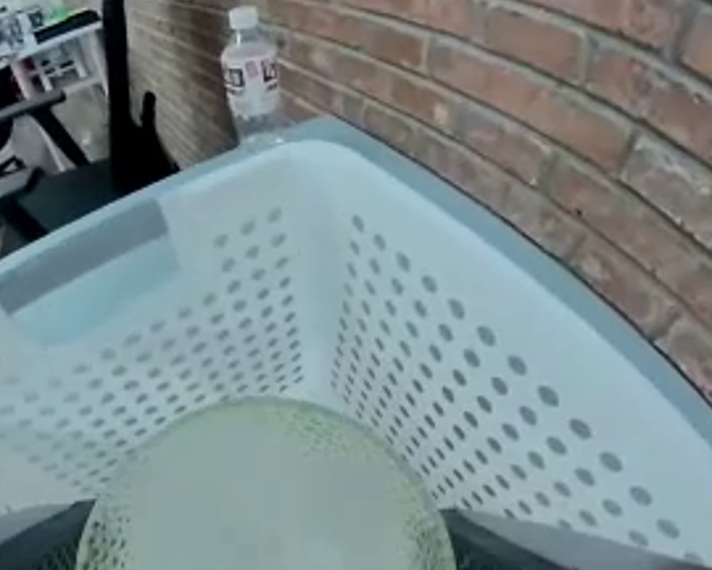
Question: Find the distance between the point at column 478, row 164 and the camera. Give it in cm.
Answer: The camera is 49.9 cm from the point at column 478, row 164.

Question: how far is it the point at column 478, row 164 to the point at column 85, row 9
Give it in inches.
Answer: They're about 86.6 in apart.

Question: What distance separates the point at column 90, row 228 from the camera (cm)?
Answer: It's roughly 14.2 cm from the lens.

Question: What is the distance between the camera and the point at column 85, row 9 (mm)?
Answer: Approximately 1512 mm.

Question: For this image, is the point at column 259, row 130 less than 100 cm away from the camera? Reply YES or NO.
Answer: YES

